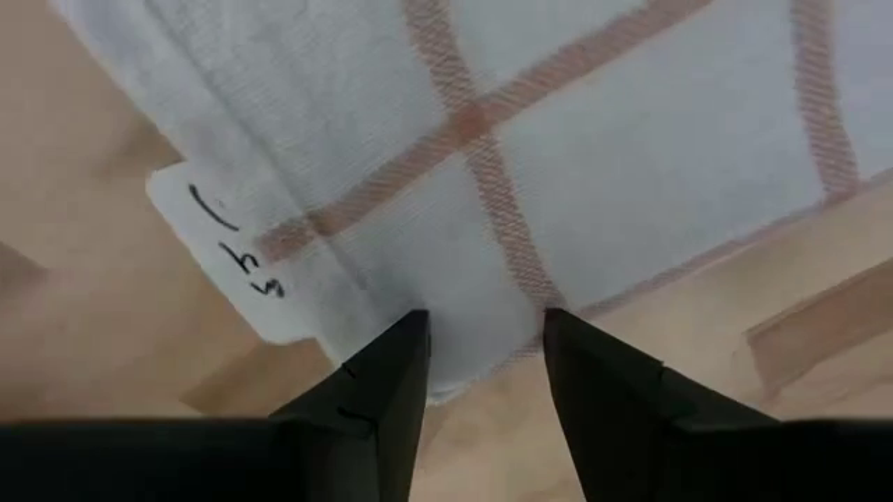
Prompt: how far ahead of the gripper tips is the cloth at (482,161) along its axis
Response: 8 mm

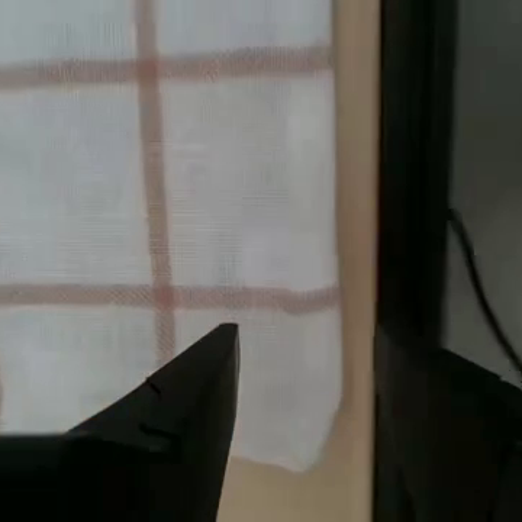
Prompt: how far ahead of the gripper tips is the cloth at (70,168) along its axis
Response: 54 mm

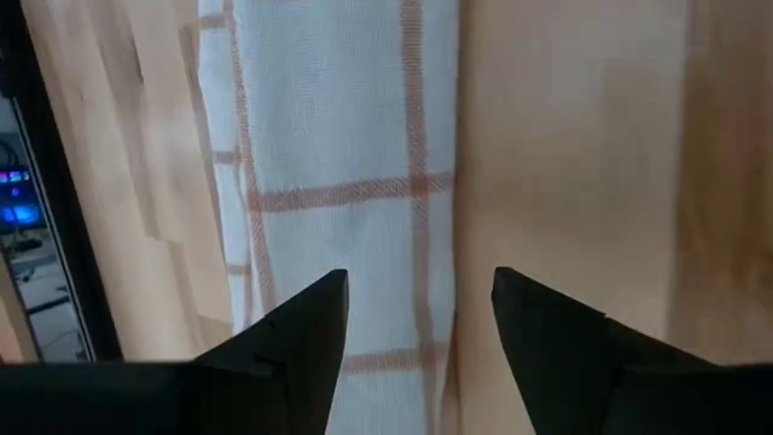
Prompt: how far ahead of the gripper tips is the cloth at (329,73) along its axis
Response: 57 mm

